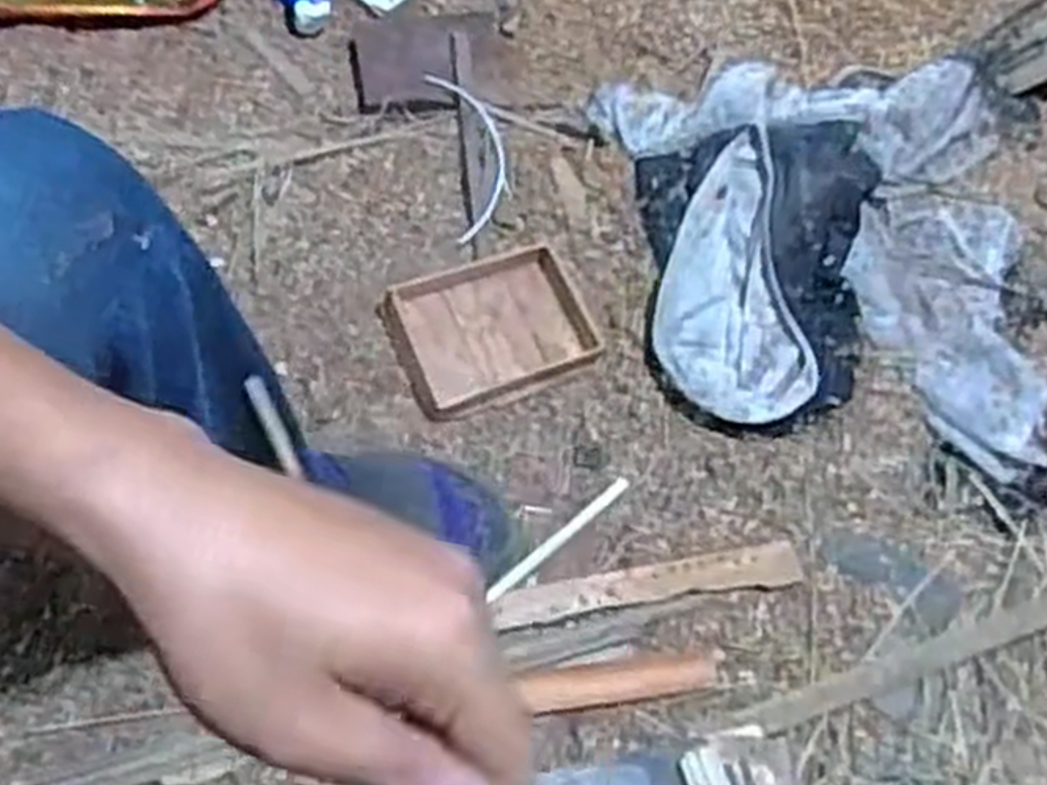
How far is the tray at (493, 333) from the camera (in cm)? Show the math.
Edge pixels: (398, 360), (581, 298)
Physical span ≈ 16.8 cm
Span in pixels = √((581 − 398)² + (360 − 298)²) = 193 px
Focal length ≈ 1200 px
Distance from the camera = focal length × physical span / span in pixels = 1200 × 16.8 / 193 = 104.5 cm
